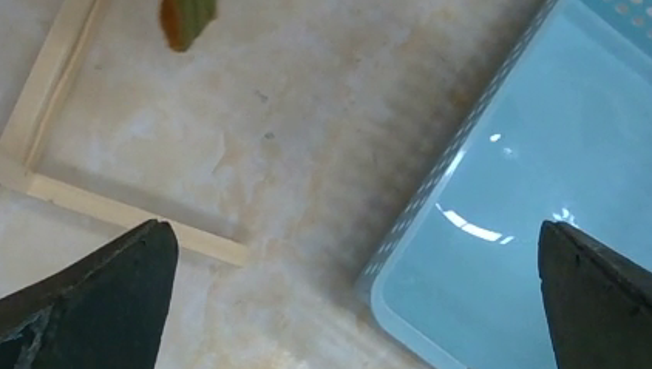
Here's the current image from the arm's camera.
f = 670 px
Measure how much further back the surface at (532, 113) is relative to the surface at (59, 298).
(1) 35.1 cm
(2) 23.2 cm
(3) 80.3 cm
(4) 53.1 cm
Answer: 1
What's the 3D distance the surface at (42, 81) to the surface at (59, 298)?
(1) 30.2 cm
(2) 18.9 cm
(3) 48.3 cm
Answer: 1
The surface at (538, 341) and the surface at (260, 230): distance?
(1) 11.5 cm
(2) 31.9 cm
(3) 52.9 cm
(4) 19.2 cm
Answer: 4
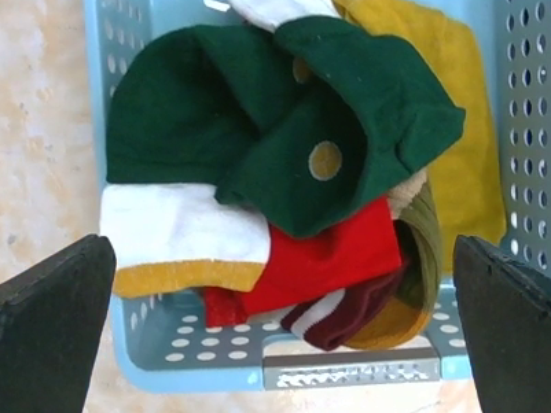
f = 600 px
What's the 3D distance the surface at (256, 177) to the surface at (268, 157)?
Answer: 1.1 cm
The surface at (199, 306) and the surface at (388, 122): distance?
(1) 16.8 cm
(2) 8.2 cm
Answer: 1
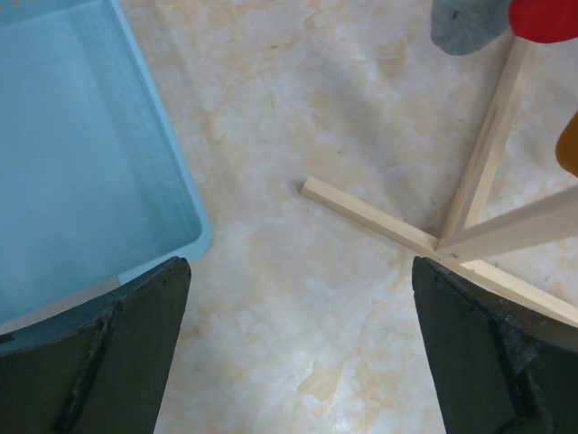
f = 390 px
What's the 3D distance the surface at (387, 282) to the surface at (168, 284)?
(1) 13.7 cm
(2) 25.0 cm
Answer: 2
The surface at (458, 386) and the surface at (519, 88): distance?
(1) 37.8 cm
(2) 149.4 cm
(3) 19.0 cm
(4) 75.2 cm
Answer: 1
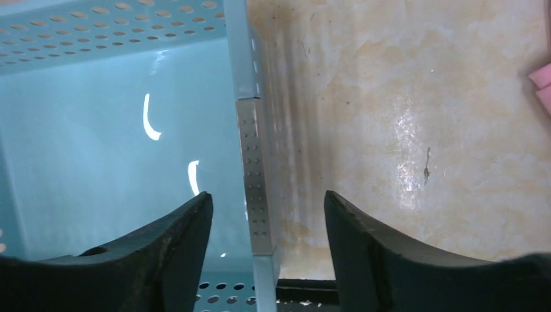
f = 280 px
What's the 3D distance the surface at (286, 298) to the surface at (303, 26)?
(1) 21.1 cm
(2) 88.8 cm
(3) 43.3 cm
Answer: 1
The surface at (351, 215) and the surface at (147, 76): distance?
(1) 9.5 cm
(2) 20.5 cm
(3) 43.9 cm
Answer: 2
